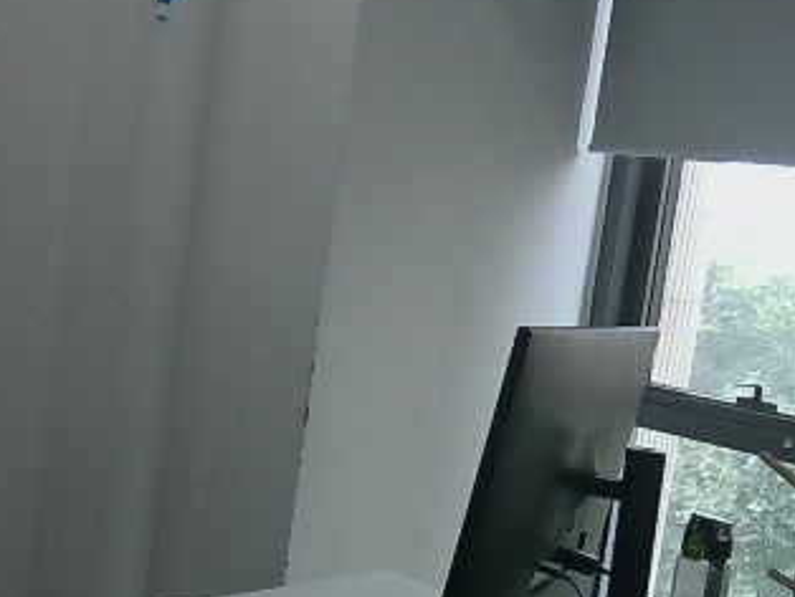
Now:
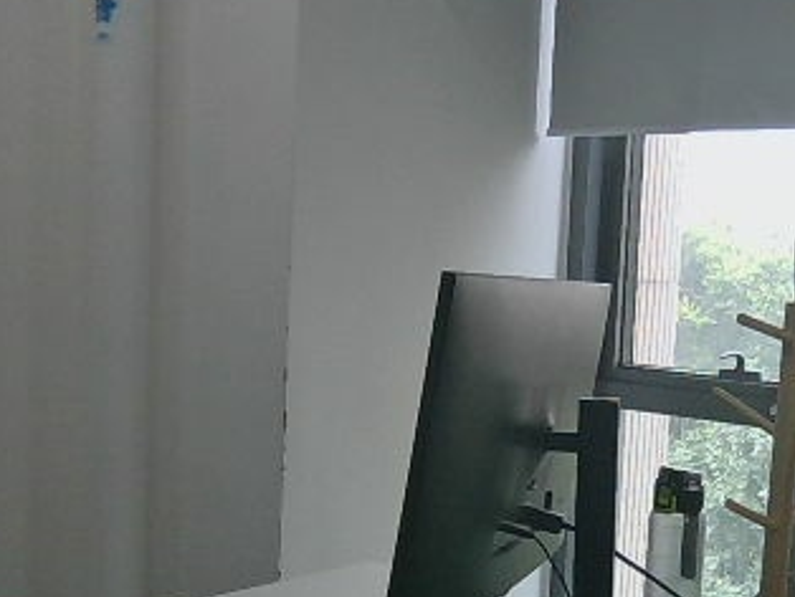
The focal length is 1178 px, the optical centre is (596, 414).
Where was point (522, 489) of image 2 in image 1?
[562, 530]
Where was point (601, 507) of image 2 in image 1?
[641, 561]
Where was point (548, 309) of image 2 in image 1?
[605, 359]
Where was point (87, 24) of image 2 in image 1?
[147, 5]
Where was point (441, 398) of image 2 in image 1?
[502, 447]
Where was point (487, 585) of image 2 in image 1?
out of view
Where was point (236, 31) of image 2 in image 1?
[295, 26]
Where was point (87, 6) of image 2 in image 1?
out of view
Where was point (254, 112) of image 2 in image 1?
[306, 108]
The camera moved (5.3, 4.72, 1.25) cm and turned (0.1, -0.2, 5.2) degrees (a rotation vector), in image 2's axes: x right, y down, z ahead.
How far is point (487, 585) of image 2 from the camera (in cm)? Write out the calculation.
In image 1: out of view, so can't triangulate
Estimated depth: about 113.6 cm
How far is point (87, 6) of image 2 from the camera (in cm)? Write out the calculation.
In image 1: out of view, so can't triangulate
Estimated depth: about 243.4 cm
